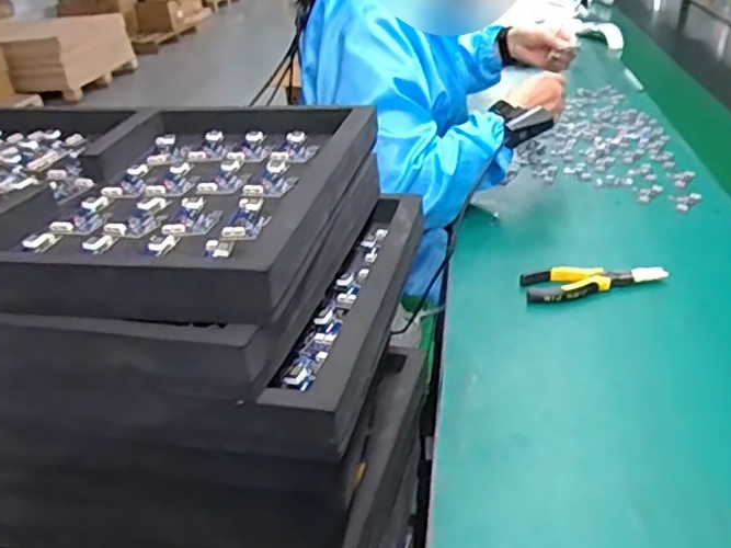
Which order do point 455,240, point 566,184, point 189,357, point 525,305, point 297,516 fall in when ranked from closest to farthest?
point 189,357
point 297,516
point 525,305
point 455,240
point 566,184

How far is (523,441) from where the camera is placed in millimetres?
545

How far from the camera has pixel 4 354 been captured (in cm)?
39.1

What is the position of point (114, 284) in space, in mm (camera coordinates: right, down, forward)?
(-136, 6, 359)

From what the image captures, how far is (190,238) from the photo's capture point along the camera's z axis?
43.6cm

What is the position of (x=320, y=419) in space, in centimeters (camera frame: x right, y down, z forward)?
(-2.4, 7.9, 35.8)

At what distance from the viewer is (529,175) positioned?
1014 millimetres

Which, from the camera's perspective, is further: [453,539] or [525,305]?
[525,305]

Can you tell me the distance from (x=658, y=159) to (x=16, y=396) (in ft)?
3.08

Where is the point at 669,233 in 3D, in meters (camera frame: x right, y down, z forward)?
(0.386, -0.051, 0.815)

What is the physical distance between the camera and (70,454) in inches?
17.11

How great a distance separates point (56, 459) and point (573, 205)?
2.380ft

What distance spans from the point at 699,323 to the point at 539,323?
16.0cm

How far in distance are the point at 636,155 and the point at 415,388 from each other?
24.69 inches

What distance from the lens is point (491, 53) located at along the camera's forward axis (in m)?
1.19

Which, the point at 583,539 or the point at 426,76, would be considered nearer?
the point at 583,539

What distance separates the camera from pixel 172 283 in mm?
353

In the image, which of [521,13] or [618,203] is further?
[521,13]

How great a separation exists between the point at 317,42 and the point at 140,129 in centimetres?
40.6

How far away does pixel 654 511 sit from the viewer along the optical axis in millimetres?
474

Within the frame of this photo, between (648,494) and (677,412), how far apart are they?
0.10 metres

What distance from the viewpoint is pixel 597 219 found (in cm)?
86.9

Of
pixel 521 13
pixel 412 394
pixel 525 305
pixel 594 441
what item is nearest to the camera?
pixel 594 441
